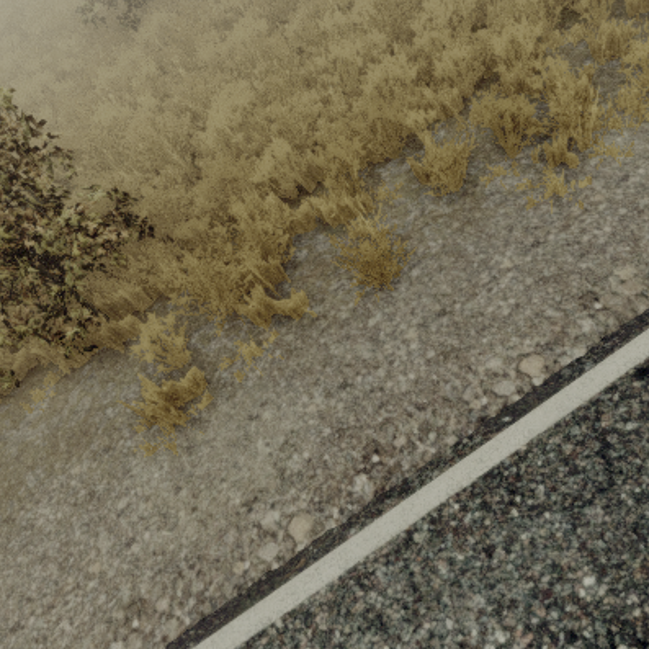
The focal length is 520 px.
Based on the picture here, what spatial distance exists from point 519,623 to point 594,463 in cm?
99

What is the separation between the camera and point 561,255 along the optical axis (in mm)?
4056

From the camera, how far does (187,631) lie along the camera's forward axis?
3.49m

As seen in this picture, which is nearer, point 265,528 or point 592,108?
point 265,528

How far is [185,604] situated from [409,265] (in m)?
3.15

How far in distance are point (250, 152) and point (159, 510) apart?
4454mm

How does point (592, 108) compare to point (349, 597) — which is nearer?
point (349, 597)

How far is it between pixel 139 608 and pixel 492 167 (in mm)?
4750

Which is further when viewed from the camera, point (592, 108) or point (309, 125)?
point (309, 125)

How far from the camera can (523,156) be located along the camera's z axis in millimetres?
4931

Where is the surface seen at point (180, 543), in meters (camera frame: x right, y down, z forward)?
(-1.03, 1.62, 3.97)

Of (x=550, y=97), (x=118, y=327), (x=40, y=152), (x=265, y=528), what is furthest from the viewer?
(x=118, y=327)

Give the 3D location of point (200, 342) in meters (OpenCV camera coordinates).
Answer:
(-1.15, 0.19, 5.22)

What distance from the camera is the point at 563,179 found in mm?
4507

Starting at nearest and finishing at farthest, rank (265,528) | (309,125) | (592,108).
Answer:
(265,528) < (592,108) < (309,125)

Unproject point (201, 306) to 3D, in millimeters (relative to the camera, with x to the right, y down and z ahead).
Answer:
(-1204, -167, 5550)

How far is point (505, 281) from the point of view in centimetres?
414

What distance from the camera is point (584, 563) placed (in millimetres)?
2577

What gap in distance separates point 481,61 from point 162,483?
568 cm

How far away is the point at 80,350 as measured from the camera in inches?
221

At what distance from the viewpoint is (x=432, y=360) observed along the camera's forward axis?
3.99 metres

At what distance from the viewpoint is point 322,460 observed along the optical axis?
388 centimetres

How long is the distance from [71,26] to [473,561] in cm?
1464
